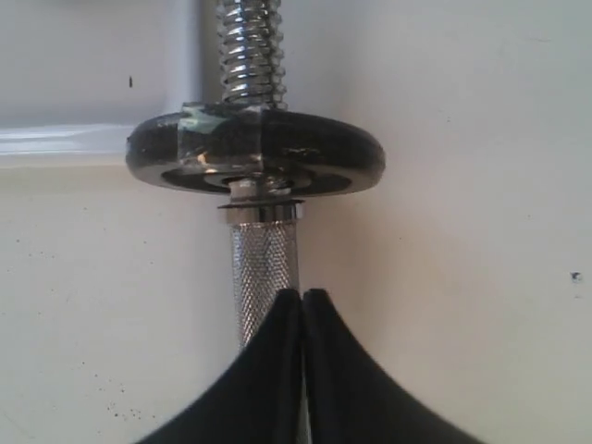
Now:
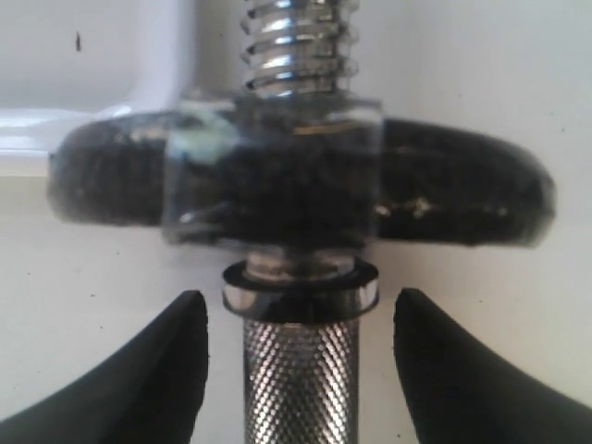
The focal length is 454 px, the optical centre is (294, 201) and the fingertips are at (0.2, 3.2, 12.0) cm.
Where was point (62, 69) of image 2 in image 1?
[120, 99]
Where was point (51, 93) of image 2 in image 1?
[114, 114]
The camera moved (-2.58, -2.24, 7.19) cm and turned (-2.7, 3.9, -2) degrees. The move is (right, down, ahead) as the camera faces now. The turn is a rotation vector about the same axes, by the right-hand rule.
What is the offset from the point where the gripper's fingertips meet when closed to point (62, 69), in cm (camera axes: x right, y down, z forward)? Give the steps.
In image 1: (120, 99)
Lens distortion: small
Corrected for the turn = (120, 99) rotated by (2.7, -3.9, 2) degrees = (85, 66)
Disparity in x = 85 − 62 = 23 px
Pixels from centre = 85 − 294 = -209 px
Depth = (focal length × move right − pixels from centre × move ahead) / disparity = (454 × (-2.58) − (-209) × 7.19) / 23 = (-1171.32 − (-1502.71)) / 23 = 331.39 / 23 = 14.4 cm
Right of the camera = (x − centre x) × depth / focal length = (62 − 294) × 14.4 / 454 = -7.4 cm
Down from the camera = (y − centre y) × depth / focal length = (69 − 201) × 14.4 / 454 = -4.2 cm
From the fingertips = (right, down, depth) − fingertips = (-7.4, -4.2, 14.4) − (0.2, 3.2, 12.0) = (-7.6, -7.4, 2.4) cm
Between the fingers? no
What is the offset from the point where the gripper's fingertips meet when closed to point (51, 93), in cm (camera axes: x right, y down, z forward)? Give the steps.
In image 1: (114, 114)
Lens distortion: small
Corrected for the turn = (114, 114) rotated by (2.7, -3.9, 2) degrees = (79, 82)
Disparity in x = 79 − 51 = 28 px
Pixels from centre = 79 − 294 = -215 px
Depth = (focal length × move right − pixels from centre × move ahead) / disparity = (454 × (-2.58) − (-215) × 7.19) / 28 = (-1171.32 − (-1545.85)) / 28 = 374.53 / 28 = 13.4 cm
Right of the camera = (x − centre x) × depth / focal length = (51 − 294) × 13.4 / 454 = -7.2 cm
Down from the camera = (y − centre y) × depth / focal length = (93 − 201) × 13.4 / 454 = -3.2 cm
From the fingertips = (right, down, depth) − fingertips = (-7.2, -3.2, 13.4) − (0.2, 3.2, 12.0) = (-7.4, -6.4, 1.4) cm
Between the fingers? no
